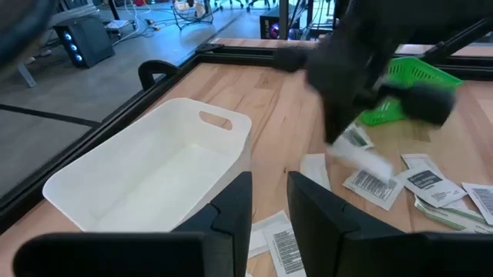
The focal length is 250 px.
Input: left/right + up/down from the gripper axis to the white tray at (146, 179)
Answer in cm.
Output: 15.3 centimetres left / 11.4 centimetres down.
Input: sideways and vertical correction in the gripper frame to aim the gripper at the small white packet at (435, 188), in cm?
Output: 21.4 centimetres right / 10.0 centimetres down.
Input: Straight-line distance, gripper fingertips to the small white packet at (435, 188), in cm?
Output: 28.7 centimetres.
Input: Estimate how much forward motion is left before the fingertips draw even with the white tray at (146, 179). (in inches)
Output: 8.3 inches.
